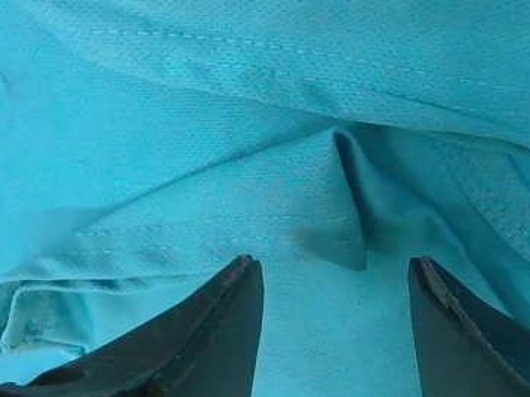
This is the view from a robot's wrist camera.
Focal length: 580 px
**Question:** How far in front of the end effector tip, along its axis, is the teal fabric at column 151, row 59? In mm, please.
**Answer:** 42

**Question:** Compared with the jaws, is the teal fabric on the left or the right?
**Answer:** left

